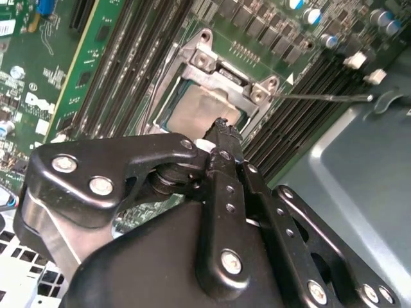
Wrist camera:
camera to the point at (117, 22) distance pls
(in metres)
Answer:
~0.149 metres
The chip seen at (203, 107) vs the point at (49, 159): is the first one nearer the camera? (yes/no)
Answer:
no
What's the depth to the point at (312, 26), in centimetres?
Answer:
~15.9 centimetres
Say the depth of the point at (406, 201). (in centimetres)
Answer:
~13.5 centimetres
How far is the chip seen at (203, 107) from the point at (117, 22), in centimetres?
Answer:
~7.4 centimetres
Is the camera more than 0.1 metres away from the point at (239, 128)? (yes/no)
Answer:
yes
